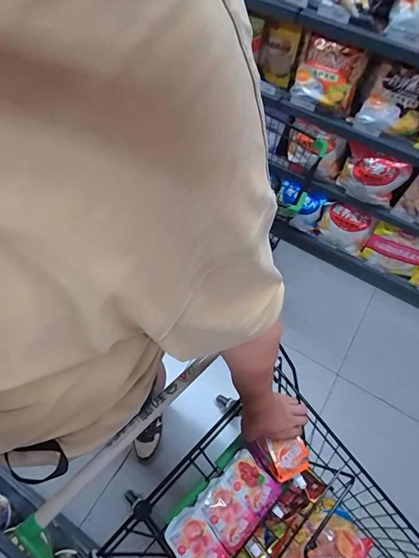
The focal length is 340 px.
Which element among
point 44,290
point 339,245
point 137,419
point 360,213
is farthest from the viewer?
point 339,245

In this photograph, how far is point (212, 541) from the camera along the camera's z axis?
66.9cm

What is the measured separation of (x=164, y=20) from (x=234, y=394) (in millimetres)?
1423

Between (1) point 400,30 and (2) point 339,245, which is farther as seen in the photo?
(2) point 339,245

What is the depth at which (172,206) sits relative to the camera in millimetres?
229

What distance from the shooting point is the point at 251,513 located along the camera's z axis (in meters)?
0.70

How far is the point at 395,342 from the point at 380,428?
453 millimetres

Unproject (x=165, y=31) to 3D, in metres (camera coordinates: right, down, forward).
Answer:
(-0.020, -0.114, 0.159)

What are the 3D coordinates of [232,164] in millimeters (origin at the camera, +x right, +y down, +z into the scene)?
(14, -71, 212)

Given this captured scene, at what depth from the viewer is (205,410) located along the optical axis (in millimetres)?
1470

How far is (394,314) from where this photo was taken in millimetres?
1803

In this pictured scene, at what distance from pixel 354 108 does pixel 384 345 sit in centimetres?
116.6

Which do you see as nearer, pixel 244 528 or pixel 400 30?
pixel 244 528

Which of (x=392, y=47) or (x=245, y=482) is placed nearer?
(x=245, y=482)

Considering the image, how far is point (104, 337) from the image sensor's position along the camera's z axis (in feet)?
1.01

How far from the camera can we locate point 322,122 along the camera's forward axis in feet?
4.43

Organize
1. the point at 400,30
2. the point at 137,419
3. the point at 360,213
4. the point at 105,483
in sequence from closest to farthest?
the point at 137,419 < the point at 400,30 < the point at 105,483 < the point at 360,213

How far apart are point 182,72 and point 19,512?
150.2cm

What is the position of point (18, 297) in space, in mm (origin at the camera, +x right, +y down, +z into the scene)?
(-135, 13, 243)

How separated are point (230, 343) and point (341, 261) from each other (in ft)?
5.42

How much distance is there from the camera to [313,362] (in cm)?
176.8

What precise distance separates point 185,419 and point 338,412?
0.75m

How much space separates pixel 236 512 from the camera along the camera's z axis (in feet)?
2.27
